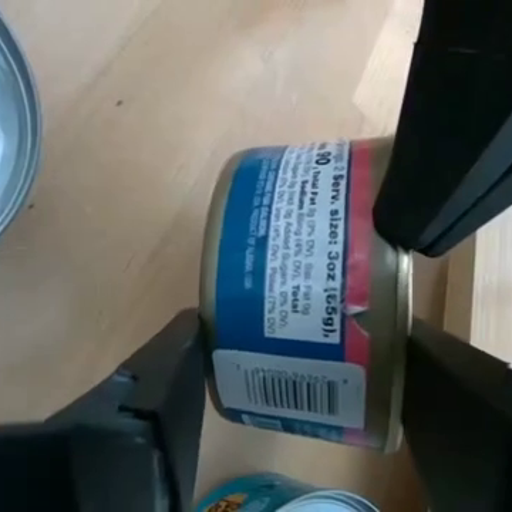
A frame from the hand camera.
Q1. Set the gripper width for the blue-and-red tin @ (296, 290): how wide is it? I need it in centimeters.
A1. 4.3 centimeters

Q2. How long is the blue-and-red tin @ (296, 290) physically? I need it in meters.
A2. 0.066 meters

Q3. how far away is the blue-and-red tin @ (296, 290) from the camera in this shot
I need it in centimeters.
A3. 9.2 centimeters

